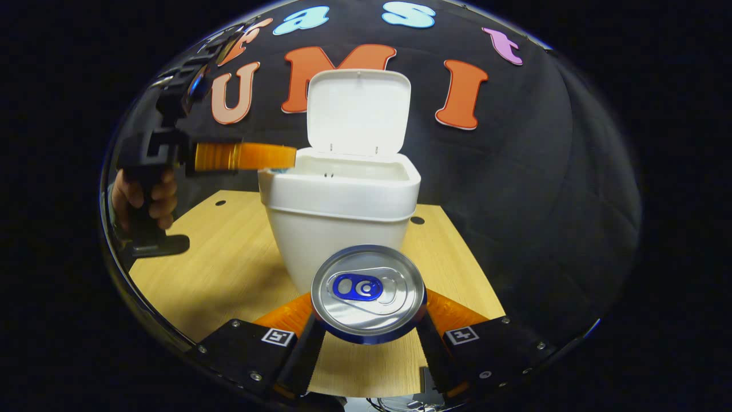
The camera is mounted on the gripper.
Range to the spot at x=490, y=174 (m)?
Roughly 0.520 meters.
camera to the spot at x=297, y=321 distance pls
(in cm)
Roughly 8.6 centimeters.
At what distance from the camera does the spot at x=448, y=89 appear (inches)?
Roughly 14.8 inches.
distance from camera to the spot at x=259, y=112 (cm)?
Roughly 44.6 centimeters.
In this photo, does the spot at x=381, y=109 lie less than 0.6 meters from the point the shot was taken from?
Yes.
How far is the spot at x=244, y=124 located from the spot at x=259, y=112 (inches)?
Roughly 3.5 inches.
